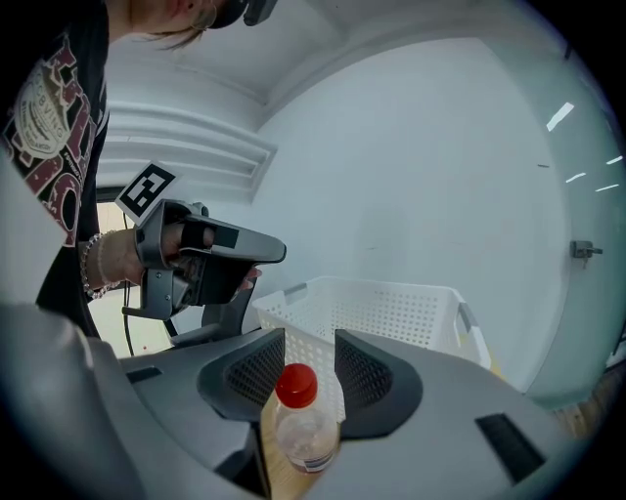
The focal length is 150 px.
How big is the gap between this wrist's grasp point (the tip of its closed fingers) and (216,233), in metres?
0.127

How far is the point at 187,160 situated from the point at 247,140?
25.36 inches

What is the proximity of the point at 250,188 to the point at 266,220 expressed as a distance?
0.493 m

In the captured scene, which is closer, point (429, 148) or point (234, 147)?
point (429, 148)

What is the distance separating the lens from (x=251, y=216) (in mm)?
1578

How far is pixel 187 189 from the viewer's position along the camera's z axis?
107.4 centimetres

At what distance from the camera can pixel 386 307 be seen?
0.339 metres

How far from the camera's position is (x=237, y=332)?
2.730ft

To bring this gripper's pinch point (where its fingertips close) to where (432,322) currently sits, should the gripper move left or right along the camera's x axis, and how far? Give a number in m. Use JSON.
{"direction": "right", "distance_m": 0.282}

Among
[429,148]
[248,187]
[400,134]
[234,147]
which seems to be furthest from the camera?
[248,187]

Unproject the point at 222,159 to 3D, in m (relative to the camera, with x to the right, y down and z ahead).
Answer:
(-0.902, -0.973, 1.219)

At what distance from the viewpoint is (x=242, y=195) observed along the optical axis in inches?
58.29

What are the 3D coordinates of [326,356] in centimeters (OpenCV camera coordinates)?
(1.9, 13.2, 16.9)

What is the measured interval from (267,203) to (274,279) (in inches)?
30.07

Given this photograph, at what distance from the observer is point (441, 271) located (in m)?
0.600

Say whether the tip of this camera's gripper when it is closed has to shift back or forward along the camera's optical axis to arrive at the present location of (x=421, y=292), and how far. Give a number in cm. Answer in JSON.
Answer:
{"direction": "forward", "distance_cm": 17.9}

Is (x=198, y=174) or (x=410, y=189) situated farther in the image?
(x=198, y=174)

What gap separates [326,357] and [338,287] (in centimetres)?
26.6

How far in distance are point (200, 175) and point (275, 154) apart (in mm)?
768

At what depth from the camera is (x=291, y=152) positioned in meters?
1.111

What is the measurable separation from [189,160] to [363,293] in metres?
1.767

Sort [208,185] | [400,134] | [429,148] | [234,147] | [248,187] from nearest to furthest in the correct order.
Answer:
[429,148] < [400,134] < [234,147] < [208,185] < [248,187]

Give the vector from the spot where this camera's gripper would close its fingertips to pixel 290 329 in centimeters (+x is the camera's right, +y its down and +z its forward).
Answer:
(-2.3, 5.8, 10.0)

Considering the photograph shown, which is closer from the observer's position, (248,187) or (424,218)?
(424,218)

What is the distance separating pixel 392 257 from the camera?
29.72 inches

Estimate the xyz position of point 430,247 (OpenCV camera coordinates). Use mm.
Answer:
(599, -38, 625)

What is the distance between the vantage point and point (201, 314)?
119.2 centimetres
